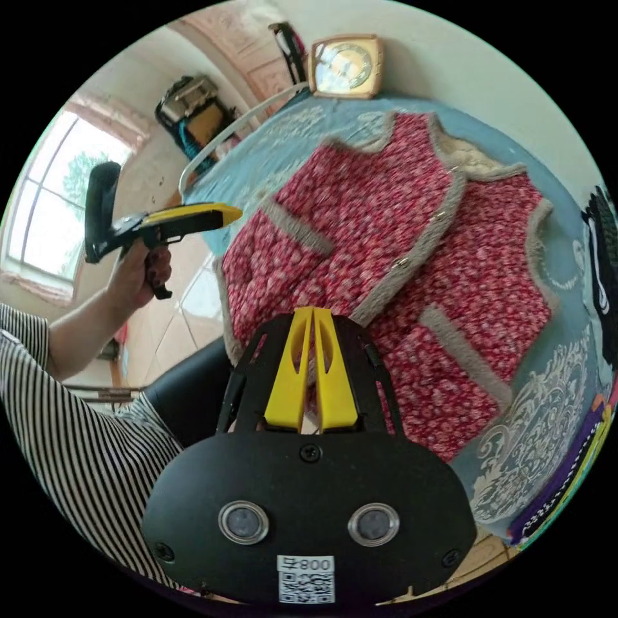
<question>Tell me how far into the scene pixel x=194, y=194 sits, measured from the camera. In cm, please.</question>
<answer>Approx. 56 cm</answer>
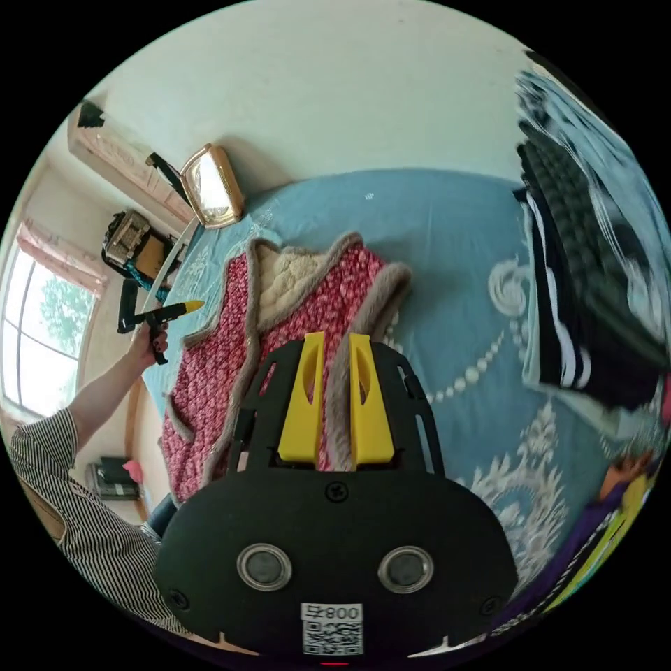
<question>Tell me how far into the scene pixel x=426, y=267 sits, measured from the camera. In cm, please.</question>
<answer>Approx. 31 cm</answer>
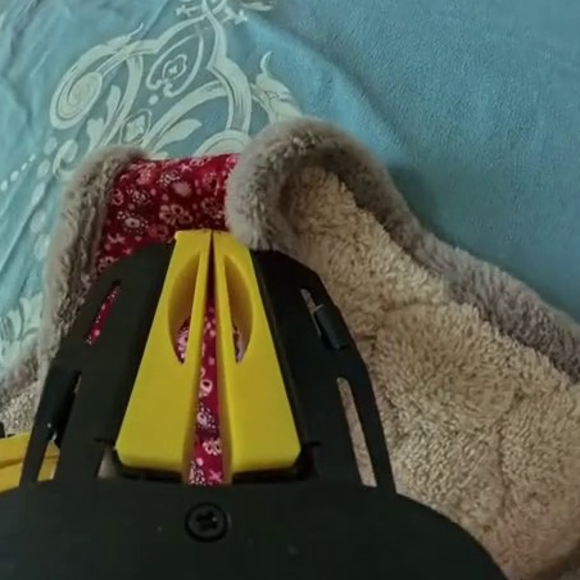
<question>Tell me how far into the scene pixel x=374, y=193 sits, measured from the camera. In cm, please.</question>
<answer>Approx. 15 cm</answer>
